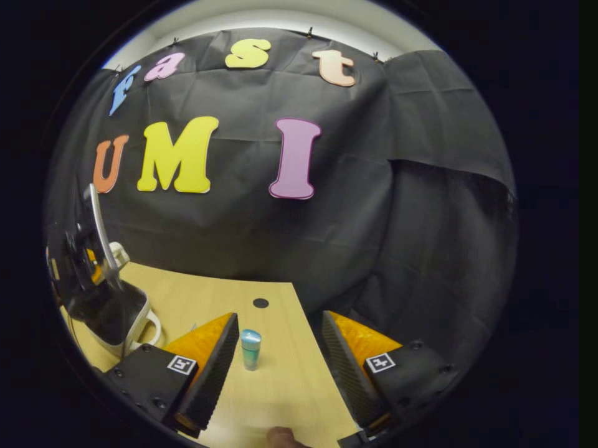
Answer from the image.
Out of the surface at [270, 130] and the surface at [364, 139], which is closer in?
the surface at [270, 130]
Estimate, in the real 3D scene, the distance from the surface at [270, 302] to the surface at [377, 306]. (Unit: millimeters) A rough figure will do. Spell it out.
five hundred twenty-nine millimetres
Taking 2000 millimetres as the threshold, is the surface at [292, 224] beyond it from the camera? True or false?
false
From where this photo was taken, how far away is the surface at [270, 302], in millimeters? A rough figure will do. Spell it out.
six hundred fifty-one millimetres
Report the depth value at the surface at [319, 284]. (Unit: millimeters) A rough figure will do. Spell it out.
eight hundred forty-eight millimetres
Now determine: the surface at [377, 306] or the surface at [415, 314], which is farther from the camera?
the surface at [377, 306]
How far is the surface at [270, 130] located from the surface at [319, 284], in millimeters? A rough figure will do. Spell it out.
seven hundred nineteen millimetres
